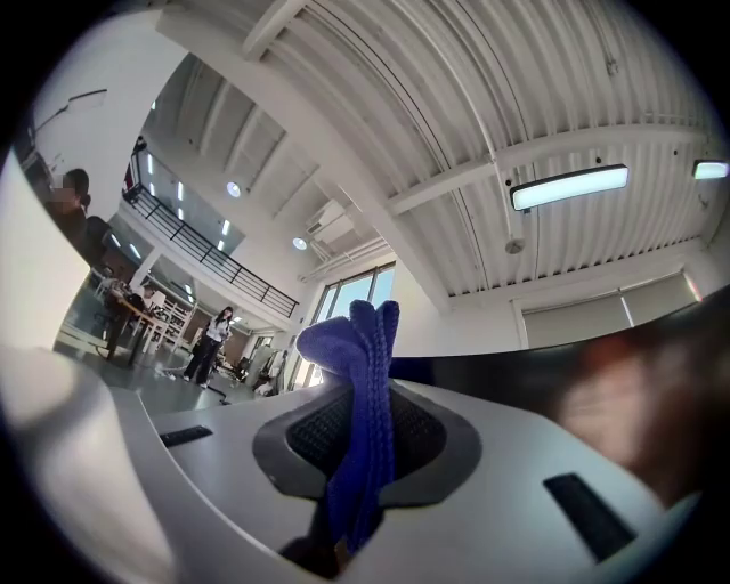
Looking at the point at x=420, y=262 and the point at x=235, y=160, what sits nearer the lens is the point at x=420, y=262.
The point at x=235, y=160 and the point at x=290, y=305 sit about 19 ft from each other.
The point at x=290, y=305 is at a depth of 22 ft.
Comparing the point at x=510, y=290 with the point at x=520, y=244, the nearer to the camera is the point at x=520, y=244.
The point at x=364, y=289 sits 18 ft from the camera.
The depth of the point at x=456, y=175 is 4 ft.
